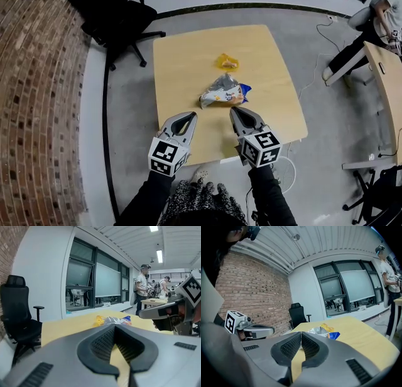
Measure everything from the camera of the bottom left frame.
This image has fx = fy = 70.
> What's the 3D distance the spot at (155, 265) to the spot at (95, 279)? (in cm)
428.7 centimetres
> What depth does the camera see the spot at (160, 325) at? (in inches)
6.1 inches
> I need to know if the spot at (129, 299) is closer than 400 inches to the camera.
yes
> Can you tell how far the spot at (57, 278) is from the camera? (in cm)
123.4 centimetres
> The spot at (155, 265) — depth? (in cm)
296.2 centimetres
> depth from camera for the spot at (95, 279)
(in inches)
87.7 inches
